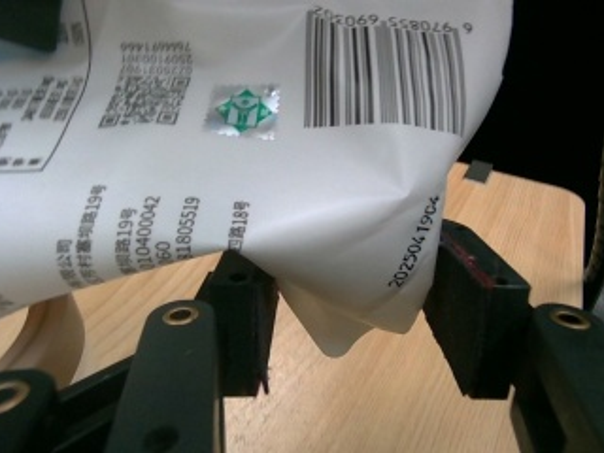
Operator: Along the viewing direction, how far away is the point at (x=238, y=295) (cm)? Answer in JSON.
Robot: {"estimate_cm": 7.6}
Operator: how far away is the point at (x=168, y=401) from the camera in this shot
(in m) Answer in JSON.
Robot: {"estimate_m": 0.056}
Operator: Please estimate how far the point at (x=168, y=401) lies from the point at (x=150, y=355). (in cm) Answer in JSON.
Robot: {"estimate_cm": 1.0}
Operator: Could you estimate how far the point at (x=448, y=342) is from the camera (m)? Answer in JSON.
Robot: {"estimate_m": 0.086}
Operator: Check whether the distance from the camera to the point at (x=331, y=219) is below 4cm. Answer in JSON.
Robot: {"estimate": false}
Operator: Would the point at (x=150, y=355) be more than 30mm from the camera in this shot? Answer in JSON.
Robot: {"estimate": true}
